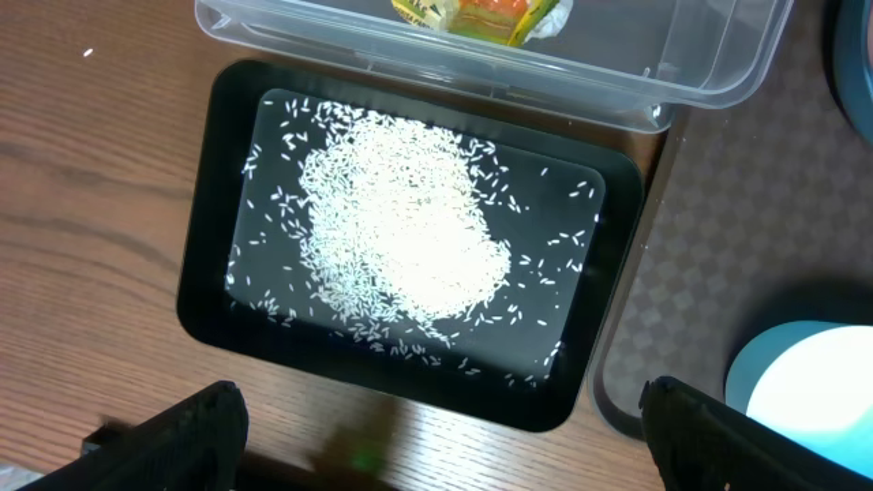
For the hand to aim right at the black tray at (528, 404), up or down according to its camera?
Down from the camera's view.
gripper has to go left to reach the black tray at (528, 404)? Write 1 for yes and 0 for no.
0
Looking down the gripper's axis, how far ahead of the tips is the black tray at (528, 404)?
Roughly 163 mm.
